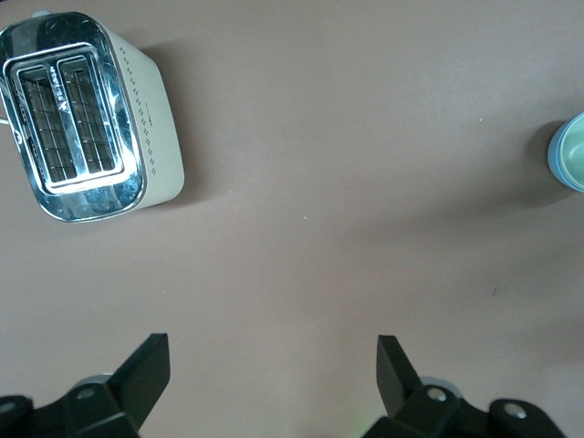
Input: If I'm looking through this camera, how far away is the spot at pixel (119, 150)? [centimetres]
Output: 45
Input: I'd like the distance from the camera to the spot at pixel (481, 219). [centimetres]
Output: 62
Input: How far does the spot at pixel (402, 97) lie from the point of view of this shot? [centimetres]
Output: 59
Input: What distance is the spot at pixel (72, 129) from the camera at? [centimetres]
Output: 46
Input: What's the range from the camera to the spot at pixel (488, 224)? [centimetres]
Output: 62
